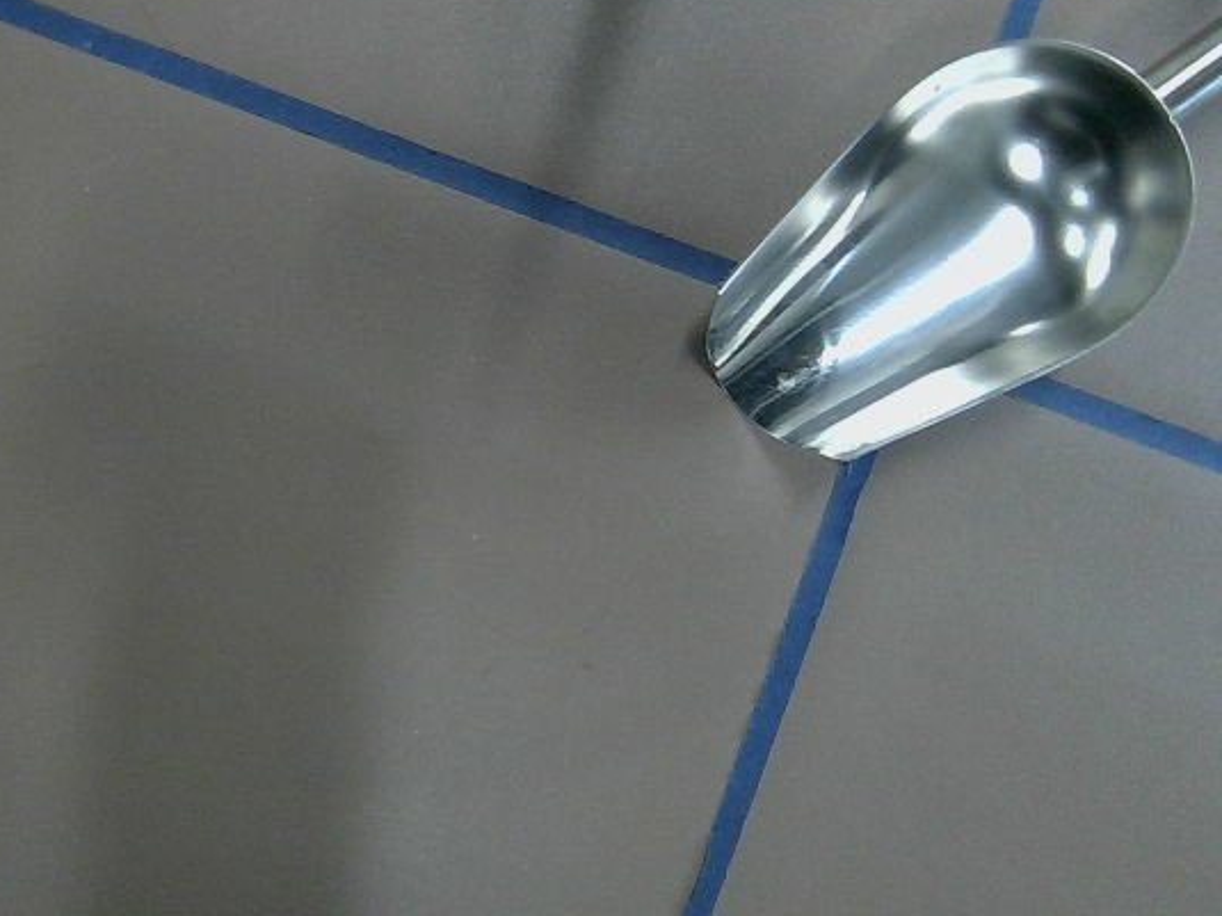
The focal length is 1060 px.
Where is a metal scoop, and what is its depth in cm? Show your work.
Pixel: (1006, 218)
Edges: (884, 114), (1100, 338)
Apparent size = sqrt((1100 - 884)^2 + (338 - 114)^2) = 311 px
Actual size ≈ 9.4 cm
Distance from the camera = focal length * actual size / apparent size = 1060 * 9.4 / 311 = 32.0 cm
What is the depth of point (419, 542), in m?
0.348
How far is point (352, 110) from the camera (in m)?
0.349
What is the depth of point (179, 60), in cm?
34.7
